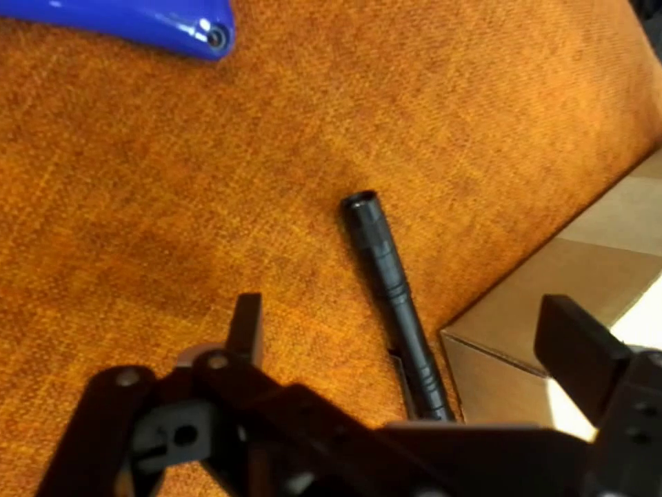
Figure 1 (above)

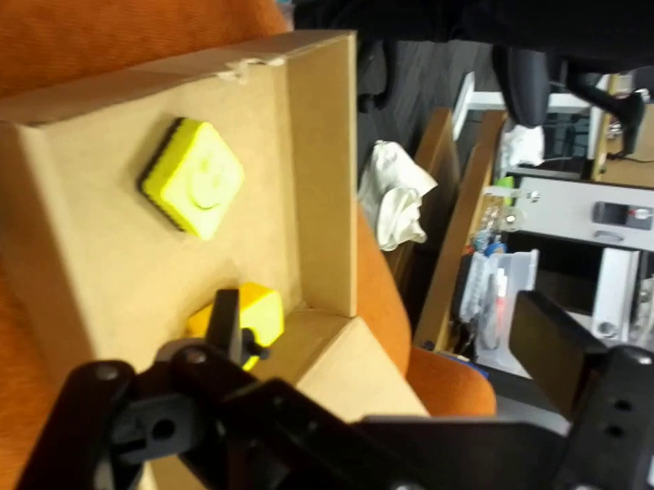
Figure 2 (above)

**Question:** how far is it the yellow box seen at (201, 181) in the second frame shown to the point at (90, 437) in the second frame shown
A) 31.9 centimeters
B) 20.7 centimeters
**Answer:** B) 20.7 centimeters

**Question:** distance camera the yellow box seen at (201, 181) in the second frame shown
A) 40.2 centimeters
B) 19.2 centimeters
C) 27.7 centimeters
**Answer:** C) 27.7 centimeters

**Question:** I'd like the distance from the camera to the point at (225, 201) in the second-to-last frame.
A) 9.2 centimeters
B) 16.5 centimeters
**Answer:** B) 16.5 centimeters

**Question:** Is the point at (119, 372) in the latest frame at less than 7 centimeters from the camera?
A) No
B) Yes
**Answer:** A) No

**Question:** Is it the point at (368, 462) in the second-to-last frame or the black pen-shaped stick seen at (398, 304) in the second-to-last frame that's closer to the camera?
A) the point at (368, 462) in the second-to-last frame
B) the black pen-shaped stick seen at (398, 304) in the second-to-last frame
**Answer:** A) the point at (368, 462) in the second-to-last frame

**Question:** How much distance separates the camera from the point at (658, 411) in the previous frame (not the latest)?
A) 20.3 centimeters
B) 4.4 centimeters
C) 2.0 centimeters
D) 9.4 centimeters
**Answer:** D) 9.4 centimeters

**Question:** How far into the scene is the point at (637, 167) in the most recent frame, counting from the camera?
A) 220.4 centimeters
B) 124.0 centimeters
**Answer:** A) 220.4 centimeters

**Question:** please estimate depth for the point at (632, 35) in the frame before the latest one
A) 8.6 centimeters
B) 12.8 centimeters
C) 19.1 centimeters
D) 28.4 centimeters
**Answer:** D) 28.4 centimeters

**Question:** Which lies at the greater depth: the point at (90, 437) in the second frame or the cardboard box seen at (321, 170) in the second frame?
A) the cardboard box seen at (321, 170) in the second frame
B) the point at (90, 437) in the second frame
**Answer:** A) the cardboard box seen at (321, 170) in the second frame

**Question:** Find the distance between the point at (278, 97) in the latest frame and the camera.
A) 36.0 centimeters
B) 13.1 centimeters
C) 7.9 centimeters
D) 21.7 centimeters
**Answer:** A) 36.0 centimeters

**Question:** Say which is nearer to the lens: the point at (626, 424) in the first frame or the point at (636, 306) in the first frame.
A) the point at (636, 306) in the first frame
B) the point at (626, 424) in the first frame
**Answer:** B) the point at (626, 424) in the first frame

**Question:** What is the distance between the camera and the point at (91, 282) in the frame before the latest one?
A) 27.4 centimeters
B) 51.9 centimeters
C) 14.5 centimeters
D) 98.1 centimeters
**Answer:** C) 14.5 centimeters

